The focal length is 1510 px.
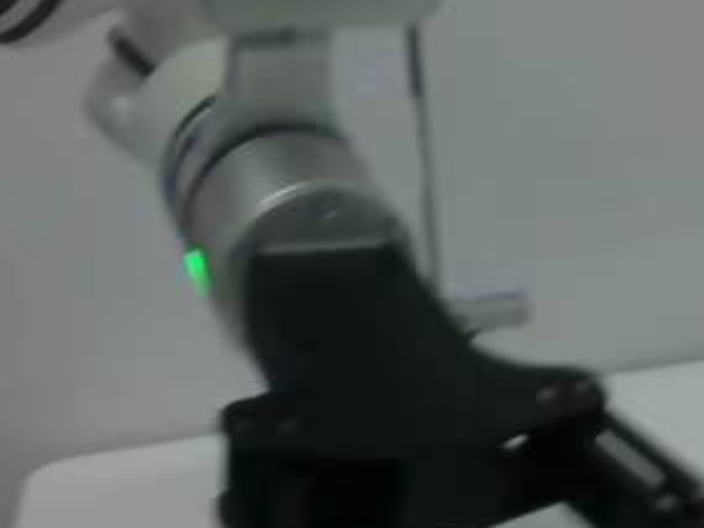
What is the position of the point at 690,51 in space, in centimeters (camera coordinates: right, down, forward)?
(18.8, -11.9, 83.6)

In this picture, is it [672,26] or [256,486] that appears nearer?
[256,486]

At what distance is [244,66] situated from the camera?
0.475 m

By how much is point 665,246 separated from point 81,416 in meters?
0.340

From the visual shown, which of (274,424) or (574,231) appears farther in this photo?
(574,231)

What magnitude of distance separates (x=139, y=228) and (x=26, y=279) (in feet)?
0.212

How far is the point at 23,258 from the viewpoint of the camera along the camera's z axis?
0.819 metres

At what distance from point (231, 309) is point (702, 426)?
38.3 cm

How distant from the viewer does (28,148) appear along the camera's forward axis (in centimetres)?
80.6

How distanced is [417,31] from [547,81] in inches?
3.07

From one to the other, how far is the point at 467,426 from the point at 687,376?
17.62 inches

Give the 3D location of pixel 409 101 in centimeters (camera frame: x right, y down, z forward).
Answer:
(3.1, -8.9, 82.5)

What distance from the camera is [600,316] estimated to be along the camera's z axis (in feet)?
2.825

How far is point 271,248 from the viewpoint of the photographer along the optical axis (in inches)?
16.80

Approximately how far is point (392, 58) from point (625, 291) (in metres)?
0.189

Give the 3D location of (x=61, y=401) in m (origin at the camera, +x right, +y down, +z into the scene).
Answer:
(-0.158, 0.075, 0.836)

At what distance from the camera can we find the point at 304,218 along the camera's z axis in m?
0.437

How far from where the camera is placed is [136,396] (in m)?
0.841

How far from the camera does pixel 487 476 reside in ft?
1.393

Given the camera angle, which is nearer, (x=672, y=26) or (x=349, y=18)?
(x=349, y=18)

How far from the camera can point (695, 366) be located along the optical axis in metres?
0.854
